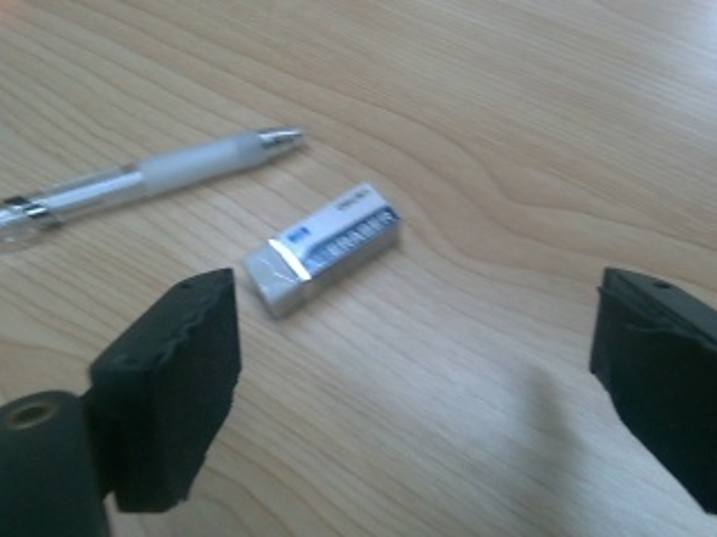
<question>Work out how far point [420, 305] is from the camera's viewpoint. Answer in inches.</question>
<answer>approx. 5.3 inches</answer>
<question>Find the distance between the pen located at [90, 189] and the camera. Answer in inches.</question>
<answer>approx. 6.1 inches</answer>
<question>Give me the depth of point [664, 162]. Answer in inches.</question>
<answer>approx. 5.9 inches</answer>
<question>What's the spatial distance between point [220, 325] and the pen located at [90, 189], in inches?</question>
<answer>approx. 3.8 inches</answer>
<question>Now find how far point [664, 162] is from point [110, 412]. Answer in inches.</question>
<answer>approx. 6.5 inches</answer>
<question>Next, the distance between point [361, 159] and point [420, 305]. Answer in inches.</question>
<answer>approx. 2.2 inches</answer>
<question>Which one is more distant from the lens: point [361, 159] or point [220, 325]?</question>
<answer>point [361, 159]</answer>
